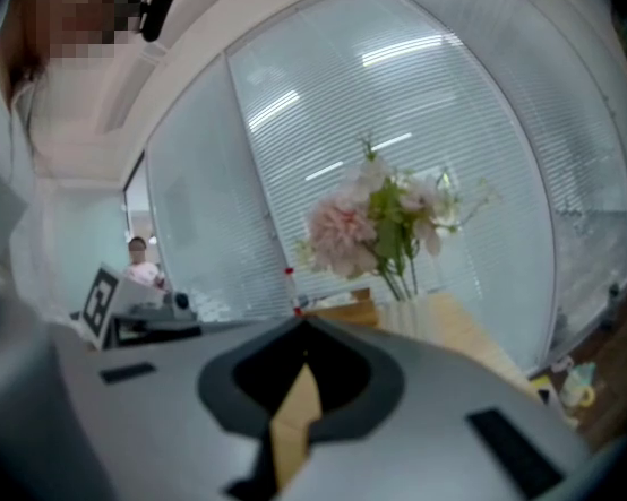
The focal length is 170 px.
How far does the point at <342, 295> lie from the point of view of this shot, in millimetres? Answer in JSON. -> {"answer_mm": 550}
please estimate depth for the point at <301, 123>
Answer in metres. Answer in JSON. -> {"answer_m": 0.561}
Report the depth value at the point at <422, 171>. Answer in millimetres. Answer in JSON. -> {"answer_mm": 469}
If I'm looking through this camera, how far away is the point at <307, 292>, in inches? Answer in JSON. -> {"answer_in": 26.6}
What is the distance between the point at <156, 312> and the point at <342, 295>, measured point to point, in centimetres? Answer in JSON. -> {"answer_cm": 50.3}
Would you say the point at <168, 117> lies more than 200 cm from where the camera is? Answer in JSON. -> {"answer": false}
